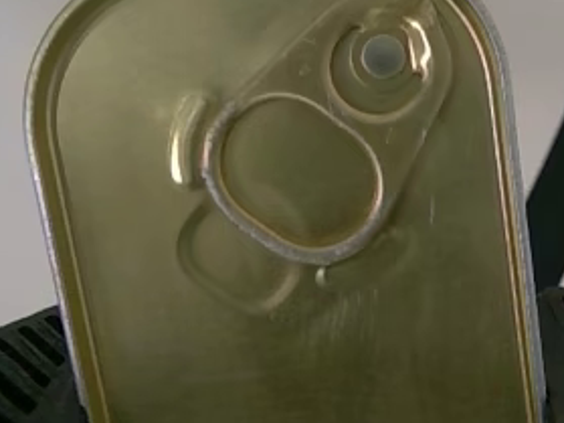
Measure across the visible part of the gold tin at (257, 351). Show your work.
Real size ≈ 5.2 cm
Opposite edges: (79, 374), (532, 316)
Apparent size = √((532 − 79)² + (374 − 316)²) = 457 px
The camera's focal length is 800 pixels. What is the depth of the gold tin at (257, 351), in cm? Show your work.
Distance from the camera = focal length × real size / apparent size = 800 × 5.2 / 457 = 9.1 cm
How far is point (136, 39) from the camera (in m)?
0.088
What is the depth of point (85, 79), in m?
0.088
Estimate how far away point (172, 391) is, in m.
0.091
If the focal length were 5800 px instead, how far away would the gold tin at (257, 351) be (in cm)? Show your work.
Distance from the camera = focal length × real size / apparent size = 5800 × 5.2 / 457 = 66.0 cm
